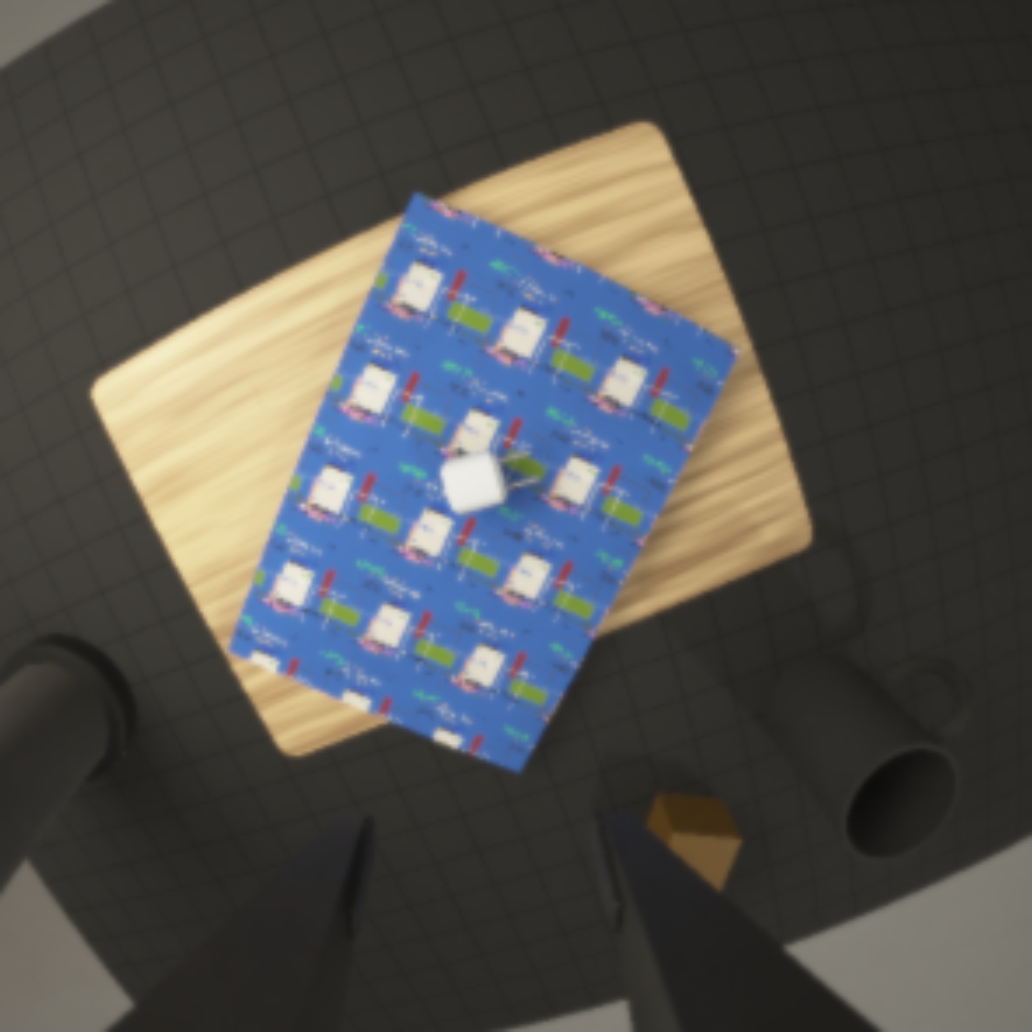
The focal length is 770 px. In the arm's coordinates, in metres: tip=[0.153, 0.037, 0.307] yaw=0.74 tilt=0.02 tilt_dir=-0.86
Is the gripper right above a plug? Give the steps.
Plug: pixel (477, 481)
Where the gripper would land: (477, 507)
Gap right in the image ≈ 0.001 m
Gap up in the image ≈ 0.013 m
Image right, in the arm's axes = (cos(yaw), sin(yaw)) = (cos(0.74), sin(0.74)) = (0.738, 0.674)
Image up, in the arm's axes = (-sin(yaw), cos(yaw)) = (-0.674, 0.738)
Move = gap right * image right + gap up * image up = 0.001 * (0.738, 0.674) + 0.013 * (-0.674, 0.738) = (-0.008, 0.010) m
Goal = tip + move = (0.153, 0.037) + (-0.008, 0.010) = (0.145, 0.047) m
Length of the move = sqrt((-0.008)^2 + 0.010^2) = 0.013 m
Lined up (within 0.02 m)? 0.013 < 0.02, so yes
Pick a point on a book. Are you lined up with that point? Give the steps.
Book: pixel (509, 575)
Where the gripper would land: (477, 507)
Gap right in the image ≈ 0.015 m
Gap up in the image ≈ -0.038 m
Image right, in the arm's axes = (cos(yaw), sin(yaw)) = (cos(0.74), sin(0.74)) = (0.738, 0.674)
Image up, in the arm's axes = (-sin(yaw), cos(yaw)) = (-0.674, 0.738)
Move = gap right * image right + gap up * image up = 0.015 * (0.738, 0.674) + (-0.038) * (-0.674, 0.738) = (0.037, -0.018) m
Goal = tip + move = (0.153, 0.037) + (0.037, -0.018) = (0.190, 0.019) m
Length of the move = sqrt(0.037^2 + (-0.018)^2) = 0.041 m
Lined up (within 0.02 m)? 0.041 >= 0.02, so no
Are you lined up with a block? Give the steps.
Block: pixel (697, 834)
Where the gripper would land: (477, 507)
Gap right in the image ≈ 0.116 m
Gap up in the image ≈ -0.178 m
Image right, in the arm's axes = (cos(yaw), sin(yaw)) = (cos(0.74), sin(0.74)) = (0.738, 0.674)
Image up, in the arm's axes = (-sin(yaw), cos(yaw)) = (-0.674, 0.738)
Move = gap right * image right + gap up * image up = 0.116 * (0.738, 0.674) + (-0.178) * (-0.674, 0.738) = (0.206, -0.053) m
Goal = tip + move = (0.153, 0.037) + (0.206, -0.053) = (0.359, -0.016) m
Length of the move = sqrt(0.206^2 + (-0.053)^2) = 0.213 m
Lined up (within 0.02 m)? 0.213 >= 0.02, so no
